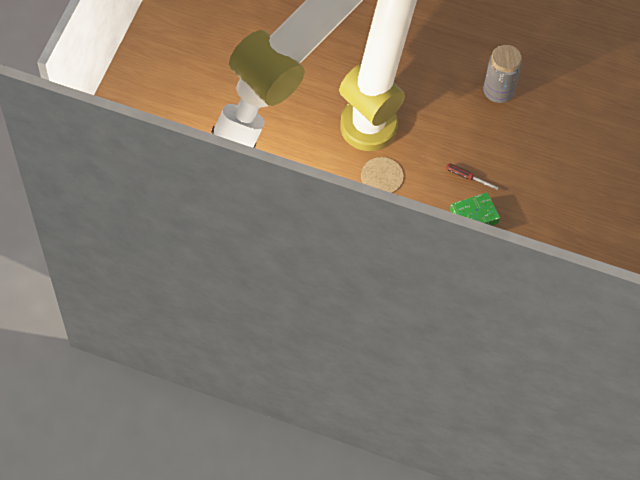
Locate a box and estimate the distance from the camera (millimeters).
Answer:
(477, 209), 3569 millimeters

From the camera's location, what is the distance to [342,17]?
307.1 centimetres

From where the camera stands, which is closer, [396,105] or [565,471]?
[396,105]

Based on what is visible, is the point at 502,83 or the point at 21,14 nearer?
the point at 502,83

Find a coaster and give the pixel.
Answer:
[382, 174]

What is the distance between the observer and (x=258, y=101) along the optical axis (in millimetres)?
3092

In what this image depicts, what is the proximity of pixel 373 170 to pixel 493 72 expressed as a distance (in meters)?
0.358

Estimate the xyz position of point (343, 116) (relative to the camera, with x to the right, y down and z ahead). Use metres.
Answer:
(0.055, -0.288, 3.666)

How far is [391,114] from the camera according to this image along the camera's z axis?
11.750 feet

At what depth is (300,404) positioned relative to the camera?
160.09 inches

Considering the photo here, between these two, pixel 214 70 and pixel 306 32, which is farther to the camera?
pixel 214 70

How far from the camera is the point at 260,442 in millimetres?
4192

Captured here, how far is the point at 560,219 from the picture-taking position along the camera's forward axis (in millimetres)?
3596

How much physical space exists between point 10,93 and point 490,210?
3.654 ft

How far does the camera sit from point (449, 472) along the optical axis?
4.108 m

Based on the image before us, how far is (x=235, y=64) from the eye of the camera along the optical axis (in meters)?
3.063

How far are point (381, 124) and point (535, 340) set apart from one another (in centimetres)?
67.1

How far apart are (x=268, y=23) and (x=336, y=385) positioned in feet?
2.955

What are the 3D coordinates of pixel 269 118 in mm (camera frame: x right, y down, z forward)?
(-119, -286, 3700)
